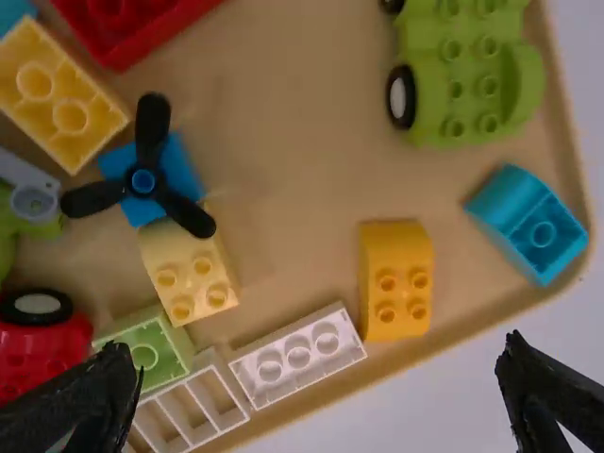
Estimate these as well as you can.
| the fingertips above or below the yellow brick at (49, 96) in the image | below |
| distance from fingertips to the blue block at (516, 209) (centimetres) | 14 |
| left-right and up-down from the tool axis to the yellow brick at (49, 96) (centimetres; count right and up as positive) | [-10, 6] |
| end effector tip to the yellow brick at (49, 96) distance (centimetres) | 14 |
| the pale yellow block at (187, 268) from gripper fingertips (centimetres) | 9 |
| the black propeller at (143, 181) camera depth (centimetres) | 15 |
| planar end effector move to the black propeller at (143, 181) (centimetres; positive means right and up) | [-7, 2] |
